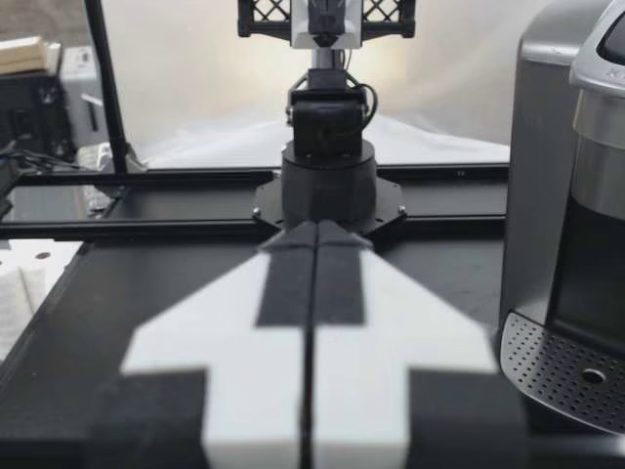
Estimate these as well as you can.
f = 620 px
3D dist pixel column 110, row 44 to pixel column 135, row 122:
0.13 metres
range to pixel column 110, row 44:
1.00 metres
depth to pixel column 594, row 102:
0.38 metres
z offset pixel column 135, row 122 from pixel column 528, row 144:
0.55 metres
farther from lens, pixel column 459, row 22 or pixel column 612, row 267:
pixel column 459, row 22
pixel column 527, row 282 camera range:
0.57 metres
